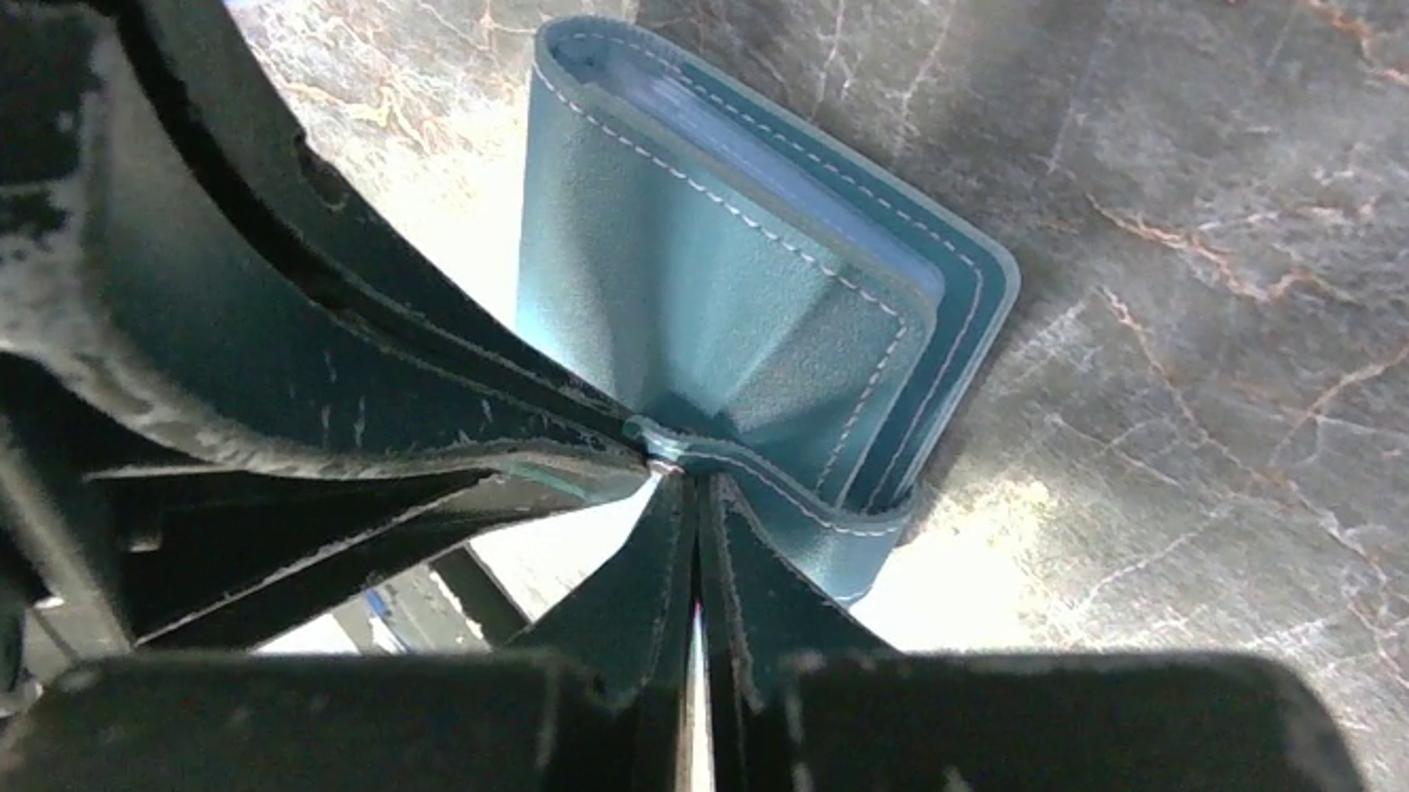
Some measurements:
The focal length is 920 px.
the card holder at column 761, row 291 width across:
7.6 cm
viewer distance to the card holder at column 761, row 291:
12.9 cm
